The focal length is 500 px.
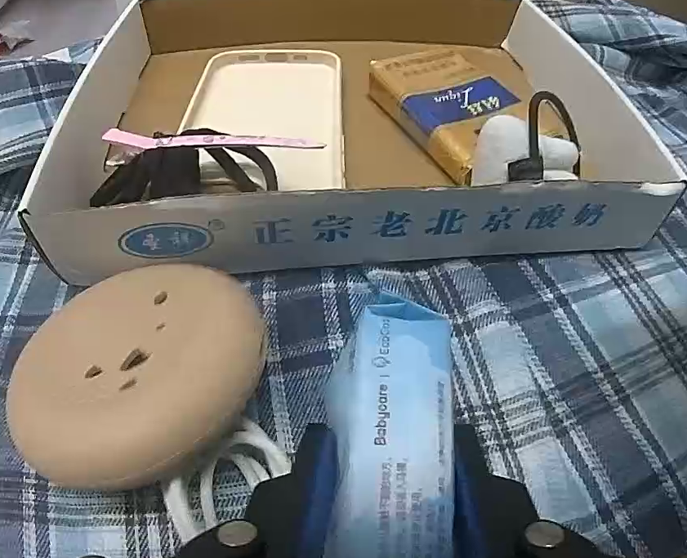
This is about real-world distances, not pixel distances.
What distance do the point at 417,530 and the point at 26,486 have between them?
11.8 cm

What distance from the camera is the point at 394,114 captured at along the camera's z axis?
0.746 feet

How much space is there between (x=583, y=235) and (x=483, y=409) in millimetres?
83

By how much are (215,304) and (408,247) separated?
6.9 centimetres

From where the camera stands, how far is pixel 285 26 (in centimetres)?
27.0

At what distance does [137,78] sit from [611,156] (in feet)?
0.812

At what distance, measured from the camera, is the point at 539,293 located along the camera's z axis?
0.172 m

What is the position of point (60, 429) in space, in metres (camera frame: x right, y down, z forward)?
(-0.073, 0.037, 0.109)

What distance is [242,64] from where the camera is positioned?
258 mm

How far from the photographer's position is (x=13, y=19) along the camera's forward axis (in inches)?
92.45

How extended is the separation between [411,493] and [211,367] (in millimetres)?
57

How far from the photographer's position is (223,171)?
0.633 feet

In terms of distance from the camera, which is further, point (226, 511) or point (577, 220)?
point (577, 220)

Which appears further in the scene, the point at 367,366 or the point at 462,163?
the point at 462,163

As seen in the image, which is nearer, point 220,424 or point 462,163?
point 220,424

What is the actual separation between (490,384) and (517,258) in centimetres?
5.8

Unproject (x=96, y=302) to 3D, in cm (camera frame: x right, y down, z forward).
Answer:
(-7.5, 0.6, 14.0)

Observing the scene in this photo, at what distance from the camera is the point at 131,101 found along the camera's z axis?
0.236 m

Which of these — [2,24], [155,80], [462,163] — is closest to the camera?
[462,163]

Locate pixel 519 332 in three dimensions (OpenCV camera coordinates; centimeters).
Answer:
(5.9, 1.8, 16.1)

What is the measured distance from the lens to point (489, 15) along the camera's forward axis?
0.900ft

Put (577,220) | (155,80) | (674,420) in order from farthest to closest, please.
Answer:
(155,80) → (577,220) → (674,420)

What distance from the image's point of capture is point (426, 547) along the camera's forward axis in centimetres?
8.2
